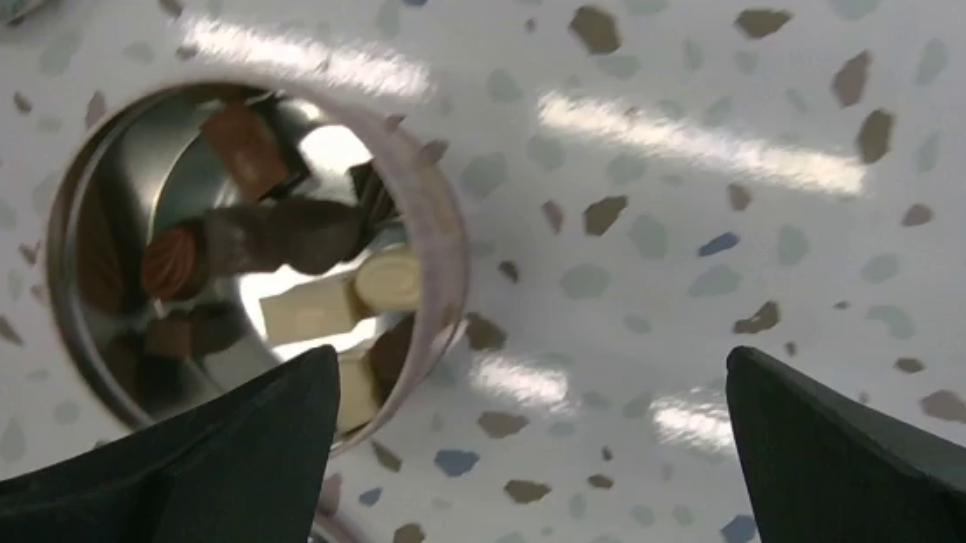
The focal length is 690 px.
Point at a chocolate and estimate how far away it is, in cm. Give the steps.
Position in the image: (172, 269)
Edges: (175, 226), (175, 299)
Apparent size = 299 − 226 = 73 px
Physical size ≈ 2.9 cm
Depth = focal length × physical size / apparent size = 690 × 2.9 / 73 = 27.4 cm
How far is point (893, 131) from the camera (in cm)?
25.5
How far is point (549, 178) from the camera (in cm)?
27.2
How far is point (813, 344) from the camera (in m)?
0.269
